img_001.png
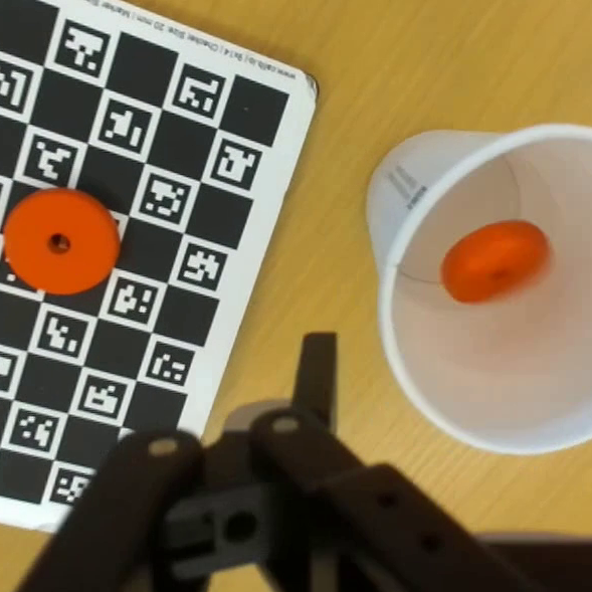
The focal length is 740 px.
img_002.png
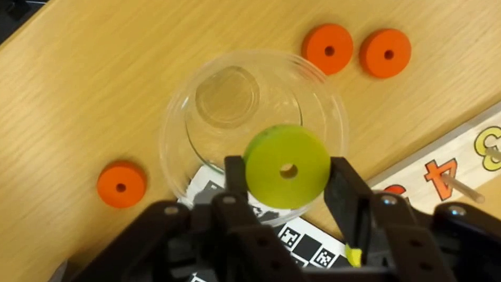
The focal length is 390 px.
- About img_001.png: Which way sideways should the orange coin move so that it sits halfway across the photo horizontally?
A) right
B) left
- B) left
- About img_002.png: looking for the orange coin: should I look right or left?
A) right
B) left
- B) left
